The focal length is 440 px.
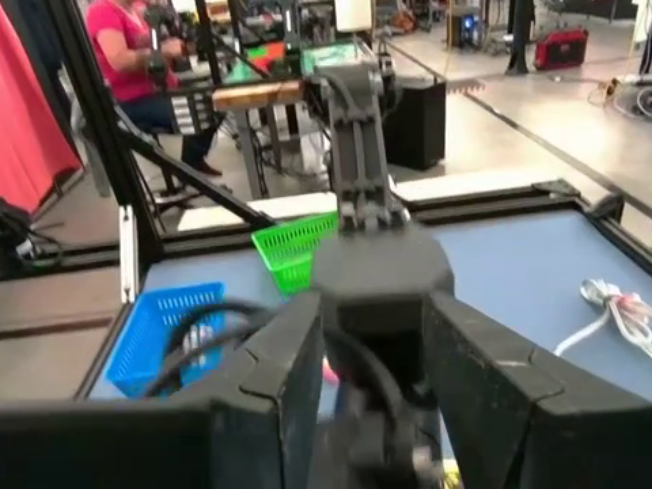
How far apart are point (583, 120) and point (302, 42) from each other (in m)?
2.524

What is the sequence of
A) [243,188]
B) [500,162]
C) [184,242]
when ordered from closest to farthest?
1. [184,242]
2. [243,188]
3. [500,162]

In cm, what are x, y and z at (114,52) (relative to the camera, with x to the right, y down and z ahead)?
(-93.1, -84.8, 194.6)

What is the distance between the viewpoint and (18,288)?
2.351 meters

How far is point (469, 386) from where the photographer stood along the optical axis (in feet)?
0.257

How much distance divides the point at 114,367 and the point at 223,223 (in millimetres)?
417

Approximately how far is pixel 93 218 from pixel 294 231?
2.682 m

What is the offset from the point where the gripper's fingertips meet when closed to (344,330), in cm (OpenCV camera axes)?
(-0.5, 1.7, 7.0)

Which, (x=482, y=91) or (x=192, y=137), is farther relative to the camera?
(x=482, y=91)

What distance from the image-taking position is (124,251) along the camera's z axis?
2.284ft

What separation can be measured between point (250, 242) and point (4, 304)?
2.094 m

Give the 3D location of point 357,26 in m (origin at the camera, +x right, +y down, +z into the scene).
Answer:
(0.146, -0.995, 2.006)

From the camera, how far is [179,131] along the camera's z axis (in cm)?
213.3

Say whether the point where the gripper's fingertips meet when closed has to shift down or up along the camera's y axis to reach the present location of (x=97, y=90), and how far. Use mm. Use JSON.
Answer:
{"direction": "up", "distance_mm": 234}

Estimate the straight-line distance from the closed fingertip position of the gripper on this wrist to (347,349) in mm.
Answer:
80

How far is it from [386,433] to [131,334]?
18.63 inches

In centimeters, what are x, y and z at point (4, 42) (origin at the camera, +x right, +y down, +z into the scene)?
(-220.5, -138.4, 303.2)

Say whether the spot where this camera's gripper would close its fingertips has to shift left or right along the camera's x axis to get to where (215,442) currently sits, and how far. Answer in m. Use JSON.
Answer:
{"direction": "left", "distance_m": 0.022}

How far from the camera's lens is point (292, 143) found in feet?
9.986

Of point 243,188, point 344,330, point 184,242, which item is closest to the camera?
point 344,330

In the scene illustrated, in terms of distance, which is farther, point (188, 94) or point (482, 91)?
point (482, 91)

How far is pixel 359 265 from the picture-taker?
0.185 meters

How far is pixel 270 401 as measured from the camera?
0.060 m

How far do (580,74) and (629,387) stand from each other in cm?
504.0

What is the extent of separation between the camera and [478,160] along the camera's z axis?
291.7 centimetres

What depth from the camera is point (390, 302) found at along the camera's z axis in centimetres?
16.9

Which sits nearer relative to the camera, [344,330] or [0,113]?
[344,330]
